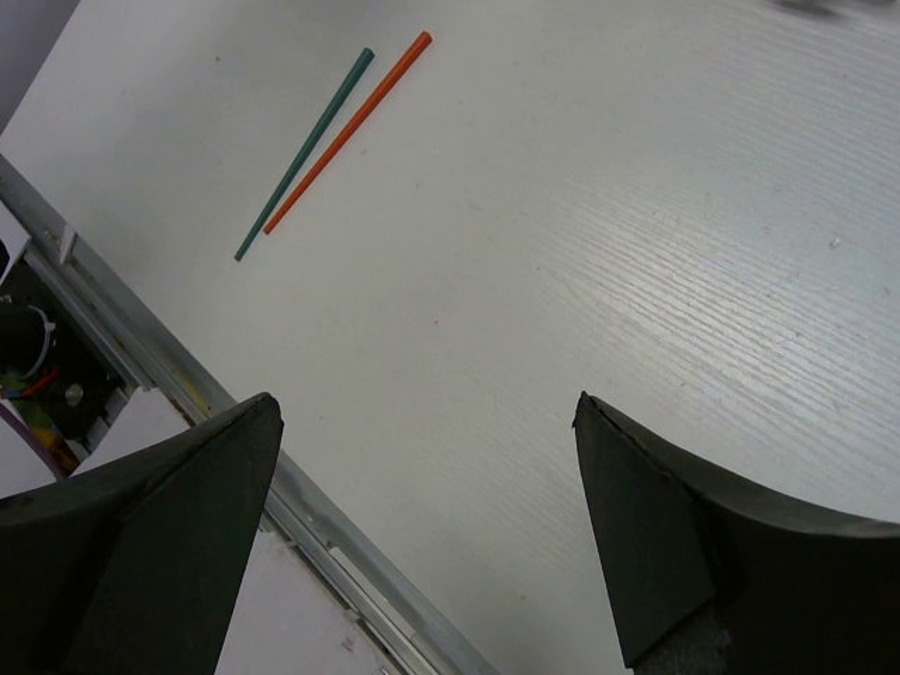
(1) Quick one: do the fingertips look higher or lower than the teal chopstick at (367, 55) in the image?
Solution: lower
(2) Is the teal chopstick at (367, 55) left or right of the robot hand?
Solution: left
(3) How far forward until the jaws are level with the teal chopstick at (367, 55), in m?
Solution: 0.344
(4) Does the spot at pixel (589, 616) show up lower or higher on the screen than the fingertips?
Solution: lower
